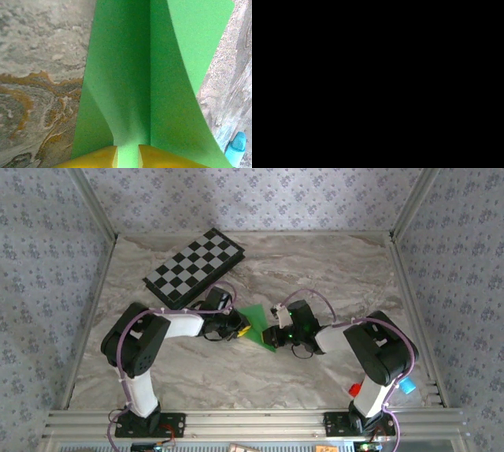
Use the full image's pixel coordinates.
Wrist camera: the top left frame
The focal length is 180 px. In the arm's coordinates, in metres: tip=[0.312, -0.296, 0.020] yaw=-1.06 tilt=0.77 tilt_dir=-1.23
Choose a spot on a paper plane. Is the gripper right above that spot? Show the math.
Paper plane: at (126, 67)
Going straight down, the gripper lands at: (123, 152)
Offset right in the picture ~ 0.003 m
Offset up in the picture ~ 0.046 m
Picture right, in the arm's axes = (cos(yaw), sin(yaw)) = (cos(-1.06), sin(-1.06)) = (0.489, -0.872)
Picture up, in the arm's axes = (-sin(yaw), cos(yaw)) = (0.872, 0.489)
Move = offset right * picture right + offset up * picture up = 0.003 * (0.489, -0.872) + 0.046 * (0.872, 0.489) = (0.042, 0.020) m
Goal = tip + move = (0.312, -0.296) + (0.042, 0.020) = (0.354, -0.276) m
Distance to move = sqrt(0.042**2 + 0.020**2) = 0.047 m
Lined up (within 0.02 m)? 0.047 >= 0.02, so no
